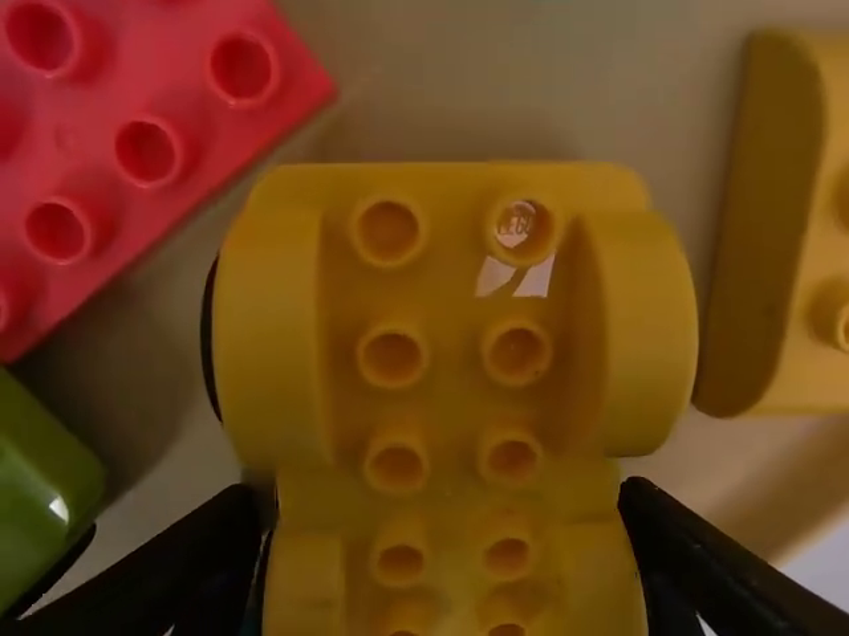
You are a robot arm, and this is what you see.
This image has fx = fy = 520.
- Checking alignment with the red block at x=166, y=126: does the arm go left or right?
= left
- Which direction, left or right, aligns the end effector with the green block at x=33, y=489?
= left
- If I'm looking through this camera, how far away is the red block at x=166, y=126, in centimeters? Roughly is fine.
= 6
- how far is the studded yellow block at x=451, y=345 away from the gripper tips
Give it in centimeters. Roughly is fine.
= 4
